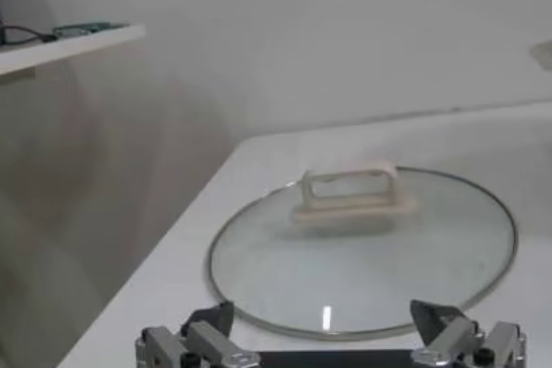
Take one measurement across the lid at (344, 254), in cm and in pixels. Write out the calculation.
Real size ~ 27.2 cm
Edges: (207, 270), (516, 235)
Size in pixels = sqrt((516 - 207)**2 + (270 - 235)**2) = 311 px
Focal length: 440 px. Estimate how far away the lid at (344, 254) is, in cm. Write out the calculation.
Depth = focal length * real size / size in pixels = 440 * 27.2 / 311 = 38.5 cm
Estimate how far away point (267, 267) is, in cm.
39.4
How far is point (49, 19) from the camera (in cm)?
73.7
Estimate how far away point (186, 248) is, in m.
0.456
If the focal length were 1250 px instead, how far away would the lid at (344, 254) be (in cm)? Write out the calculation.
Depth = focal length * real size / size in pixels = 1250 * 27.2 / 311 = 109.3 cm
